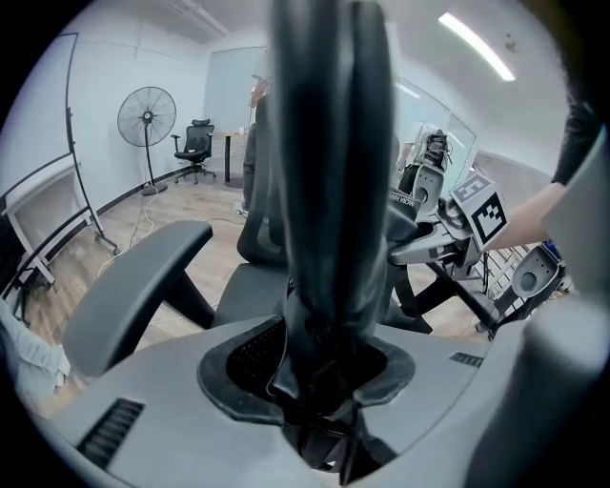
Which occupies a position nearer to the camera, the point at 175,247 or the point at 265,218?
the point at 175,247

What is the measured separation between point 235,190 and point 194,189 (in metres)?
0.630

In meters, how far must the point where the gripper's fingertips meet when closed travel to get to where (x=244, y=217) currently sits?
1.447

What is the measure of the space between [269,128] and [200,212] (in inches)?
54.31

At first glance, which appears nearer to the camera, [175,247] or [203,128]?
[175,247]

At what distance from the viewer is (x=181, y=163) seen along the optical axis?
2.137 metres

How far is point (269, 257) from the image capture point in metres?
0.441

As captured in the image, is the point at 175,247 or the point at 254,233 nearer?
the point at 175,247

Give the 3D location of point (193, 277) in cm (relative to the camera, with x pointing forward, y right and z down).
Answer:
(75.9, -70.3, 22.0)

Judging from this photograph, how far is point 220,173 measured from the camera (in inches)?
93.83

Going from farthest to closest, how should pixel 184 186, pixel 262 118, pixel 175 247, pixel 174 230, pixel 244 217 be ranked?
pixel 184 186
pixel 244 217
pixel 262 118
pixel 174 230
pixel 175 247

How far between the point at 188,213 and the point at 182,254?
1.582 meters

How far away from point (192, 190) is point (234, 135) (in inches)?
38.17

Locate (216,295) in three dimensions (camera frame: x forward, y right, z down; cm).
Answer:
(71.9, -50.8, 30.4)

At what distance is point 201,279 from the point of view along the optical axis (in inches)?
29.95

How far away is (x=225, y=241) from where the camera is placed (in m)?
1.060

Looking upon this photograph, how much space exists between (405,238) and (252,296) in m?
0.349

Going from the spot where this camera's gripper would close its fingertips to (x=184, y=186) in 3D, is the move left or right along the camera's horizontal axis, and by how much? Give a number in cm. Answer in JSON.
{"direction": "left", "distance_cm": 187.1}

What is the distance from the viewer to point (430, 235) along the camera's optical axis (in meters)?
0.172

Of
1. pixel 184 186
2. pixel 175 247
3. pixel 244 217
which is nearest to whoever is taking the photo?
pixel 175 247

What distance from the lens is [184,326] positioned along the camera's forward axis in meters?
0.592

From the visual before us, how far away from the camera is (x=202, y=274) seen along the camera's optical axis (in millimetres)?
793

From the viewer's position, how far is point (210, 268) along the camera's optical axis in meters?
0.840

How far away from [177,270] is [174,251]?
0.024m

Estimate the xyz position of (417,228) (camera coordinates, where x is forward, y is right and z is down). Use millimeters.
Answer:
(198, 181, -24)

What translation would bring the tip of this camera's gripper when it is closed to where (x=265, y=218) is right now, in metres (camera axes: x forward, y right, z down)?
(0.285, -0.122, -0.122)
